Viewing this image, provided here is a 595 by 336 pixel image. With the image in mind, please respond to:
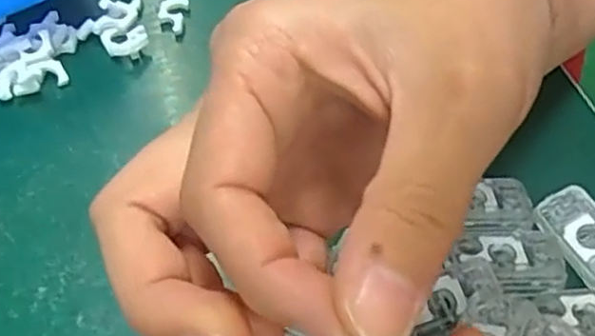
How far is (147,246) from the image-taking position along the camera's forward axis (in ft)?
0.492

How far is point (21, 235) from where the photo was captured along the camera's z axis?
24.2cm

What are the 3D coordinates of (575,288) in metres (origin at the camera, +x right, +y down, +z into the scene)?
(0.088, 0.038, 0.223)

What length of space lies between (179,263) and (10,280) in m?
0.109

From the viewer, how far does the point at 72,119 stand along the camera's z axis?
0.277 meters

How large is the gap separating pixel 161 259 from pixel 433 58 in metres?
0.071

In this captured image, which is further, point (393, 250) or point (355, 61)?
point (355, 61)

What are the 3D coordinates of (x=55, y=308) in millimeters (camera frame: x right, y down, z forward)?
(-77, 44, 226)

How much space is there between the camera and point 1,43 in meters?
0.286

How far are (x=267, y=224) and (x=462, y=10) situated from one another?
0.062m

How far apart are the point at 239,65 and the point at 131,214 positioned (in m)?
0.041

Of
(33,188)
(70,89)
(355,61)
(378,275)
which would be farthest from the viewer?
(70,89)

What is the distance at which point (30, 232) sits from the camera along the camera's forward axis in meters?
0.243

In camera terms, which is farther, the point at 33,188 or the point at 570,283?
the point at 33,188

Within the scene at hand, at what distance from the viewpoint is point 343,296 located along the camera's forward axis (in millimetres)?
124

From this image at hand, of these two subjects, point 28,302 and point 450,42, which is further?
point 28,302

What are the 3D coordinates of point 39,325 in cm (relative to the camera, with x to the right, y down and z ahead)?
(-8.1, 4.9, 22.3)

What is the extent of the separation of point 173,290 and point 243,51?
0.167 ft

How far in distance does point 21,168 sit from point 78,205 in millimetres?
29

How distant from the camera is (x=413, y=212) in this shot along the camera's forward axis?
0.127m

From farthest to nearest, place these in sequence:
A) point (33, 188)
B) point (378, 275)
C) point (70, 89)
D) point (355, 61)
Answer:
point (70, 89) > point (33, 188) > point (355, 61) > point (378, 275)

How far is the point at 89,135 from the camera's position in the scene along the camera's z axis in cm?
27.0

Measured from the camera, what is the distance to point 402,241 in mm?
126
